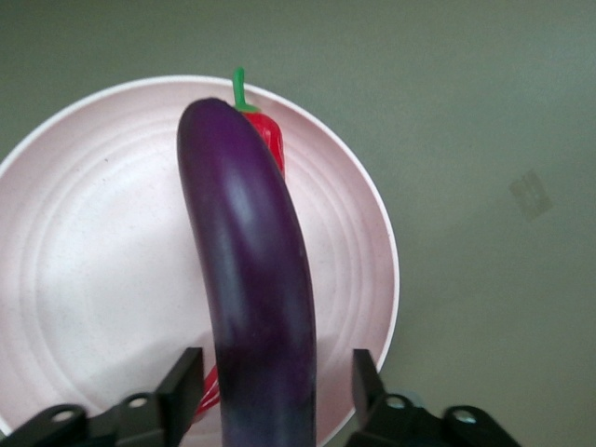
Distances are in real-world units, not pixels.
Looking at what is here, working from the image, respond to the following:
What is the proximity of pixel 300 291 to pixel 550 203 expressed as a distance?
19.1 cm

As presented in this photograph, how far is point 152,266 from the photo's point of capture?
0.615 feet

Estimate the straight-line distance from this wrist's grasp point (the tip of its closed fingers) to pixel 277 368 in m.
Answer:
0.030

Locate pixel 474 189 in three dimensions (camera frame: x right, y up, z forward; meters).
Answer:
(0.108, 0.024, 0.224)

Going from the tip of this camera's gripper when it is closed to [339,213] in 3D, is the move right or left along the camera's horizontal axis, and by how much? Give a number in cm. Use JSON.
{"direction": "right", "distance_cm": 3.1}

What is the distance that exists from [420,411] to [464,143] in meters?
0.168

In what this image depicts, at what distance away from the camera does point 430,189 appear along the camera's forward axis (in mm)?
219

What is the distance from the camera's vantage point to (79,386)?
0.575ft

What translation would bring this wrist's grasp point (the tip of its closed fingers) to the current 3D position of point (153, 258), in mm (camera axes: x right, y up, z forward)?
(-67, 46, 23)

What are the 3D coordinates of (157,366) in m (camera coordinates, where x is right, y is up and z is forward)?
(-0.074, -0.072, 0.185)

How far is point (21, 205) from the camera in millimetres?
168

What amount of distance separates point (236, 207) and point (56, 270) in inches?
4.33

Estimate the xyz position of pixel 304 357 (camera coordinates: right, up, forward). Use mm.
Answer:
(2, -51, 143)

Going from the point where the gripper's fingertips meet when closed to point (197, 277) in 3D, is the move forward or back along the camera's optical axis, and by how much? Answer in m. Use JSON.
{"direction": "forward", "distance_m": 0.027}

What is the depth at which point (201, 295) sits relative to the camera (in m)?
0.191

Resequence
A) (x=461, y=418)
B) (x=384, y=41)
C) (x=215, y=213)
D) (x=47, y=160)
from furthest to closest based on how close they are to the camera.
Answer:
(x=384, y=41) > (x=47, y=160) > (x=215, y=213) > (x=461, y=418)

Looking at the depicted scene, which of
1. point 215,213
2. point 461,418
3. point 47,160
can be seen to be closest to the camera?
point 461,418

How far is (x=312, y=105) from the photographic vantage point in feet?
0.682

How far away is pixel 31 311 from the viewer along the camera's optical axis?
17.2 centimetres

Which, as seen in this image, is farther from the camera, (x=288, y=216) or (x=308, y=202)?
(x=308, y=202)

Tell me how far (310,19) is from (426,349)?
0.678ft

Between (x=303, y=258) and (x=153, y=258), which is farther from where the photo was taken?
(x=153, y=258)

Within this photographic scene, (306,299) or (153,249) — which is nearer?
(306,299)

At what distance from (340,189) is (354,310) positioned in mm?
66

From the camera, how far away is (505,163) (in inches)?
9.00

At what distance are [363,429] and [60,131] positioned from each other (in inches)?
6.90

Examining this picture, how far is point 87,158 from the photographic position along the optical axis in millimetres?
179
